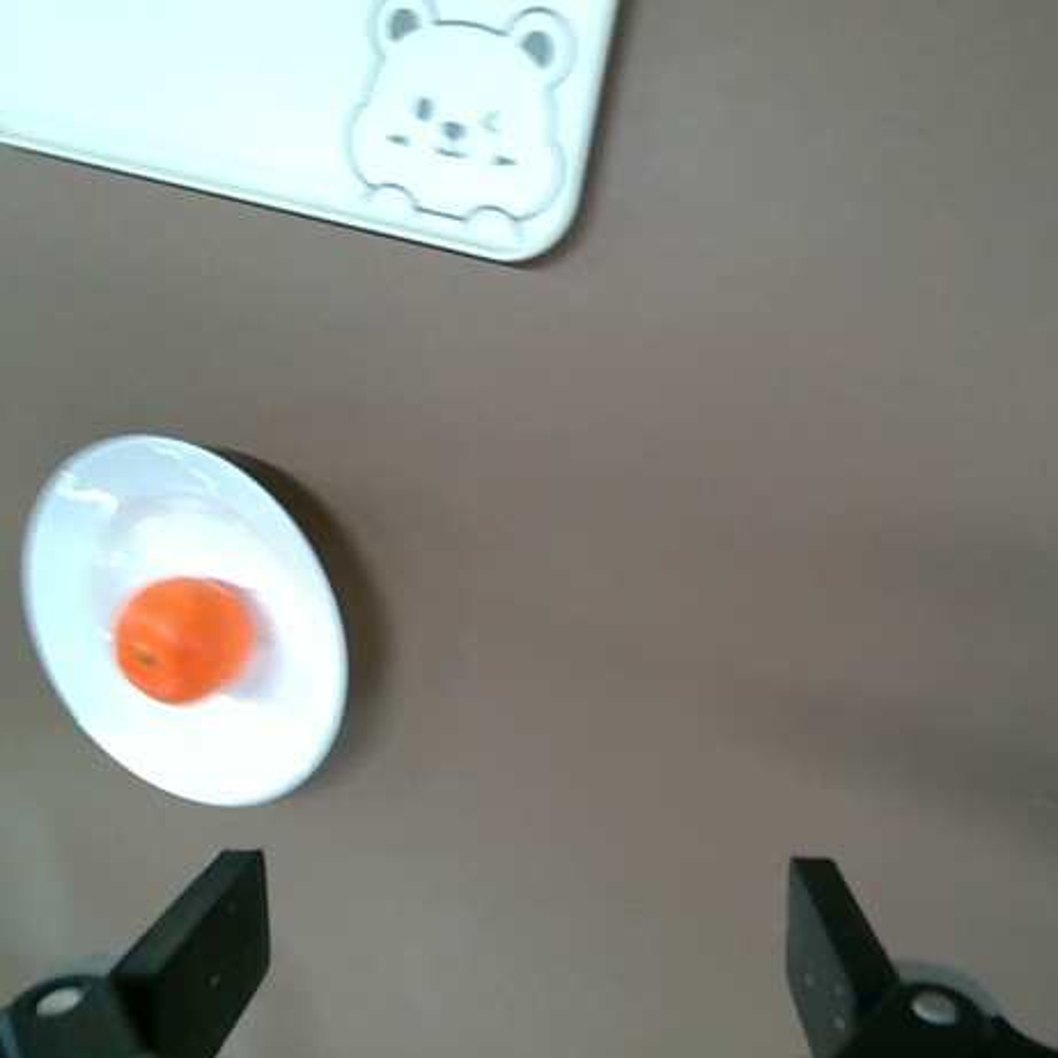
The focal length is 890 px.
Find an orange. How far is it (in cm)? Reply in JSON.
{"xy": [187, 632], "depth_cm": 48.5}
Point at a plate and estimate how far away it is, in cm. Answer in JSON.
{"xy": [141, 510], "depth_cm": 52.3}
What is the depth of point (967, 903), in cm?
44.6
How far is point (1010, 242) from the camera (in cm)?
36.9
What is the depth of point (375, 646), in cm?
51.9
